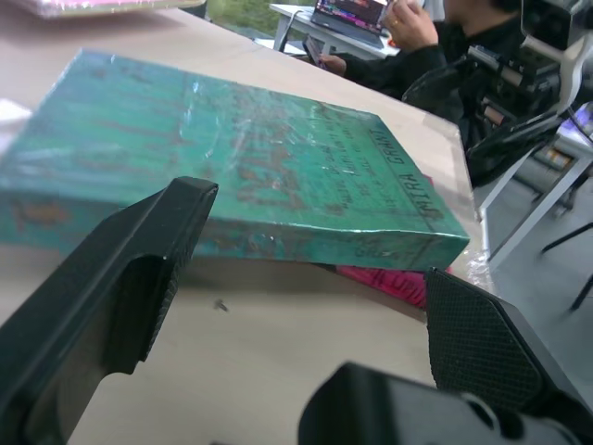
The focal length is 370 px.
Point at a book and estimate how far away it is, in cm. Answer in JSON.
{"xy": [321, 187], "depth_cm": 20.3}
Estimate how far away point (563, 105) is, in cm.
27.4
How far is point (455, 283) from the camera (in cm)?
9.1
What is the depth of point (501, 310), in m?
0.076
